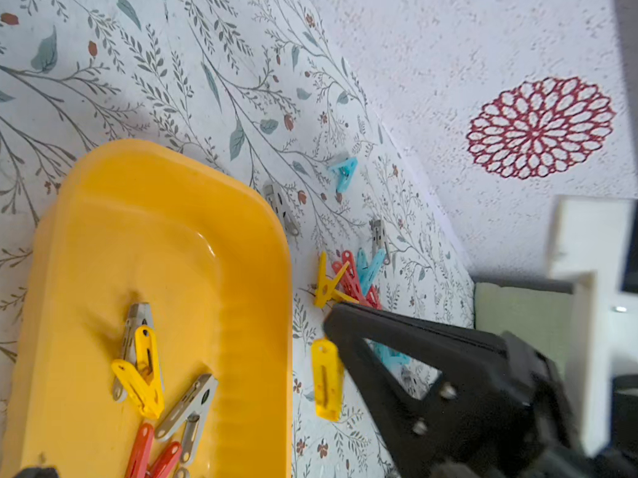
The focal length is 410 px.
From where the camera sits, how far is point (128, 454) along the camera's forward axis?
0.747ft

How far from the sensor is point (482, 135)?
67.3cm

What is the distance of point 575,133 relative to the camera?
0.646m

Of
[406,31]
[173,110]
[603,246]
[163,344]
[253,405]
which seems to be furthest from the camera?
[406,31]

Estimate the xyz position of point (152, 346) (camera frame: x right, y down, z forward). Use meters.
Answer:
(-0.101, 0.061, 0.232)

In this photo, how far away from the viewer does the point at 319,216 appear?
456mm

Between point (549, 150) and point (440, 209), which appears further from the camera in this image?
point (440, 209)

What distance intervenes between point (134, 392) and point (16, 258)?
0.313ft

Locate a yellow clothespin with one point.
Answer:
(327, 380)

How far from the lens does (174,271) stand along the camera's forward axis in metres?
0.273

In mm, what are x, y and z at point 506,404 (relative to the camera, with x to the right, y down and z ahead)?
(68, 59, 166)

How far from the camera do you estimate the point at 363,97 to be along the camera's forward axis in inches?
23.47

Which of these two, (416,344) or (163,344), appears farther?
(163,344)

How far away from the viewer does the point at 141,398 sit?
22.4 cm

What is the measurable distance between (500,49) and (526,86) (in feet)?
0.215

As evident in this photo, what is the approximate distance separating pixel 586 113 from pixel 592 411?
1.811 ft

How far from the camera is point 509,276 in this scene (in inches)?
35.85

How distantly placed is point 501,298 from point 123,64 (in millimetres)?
776
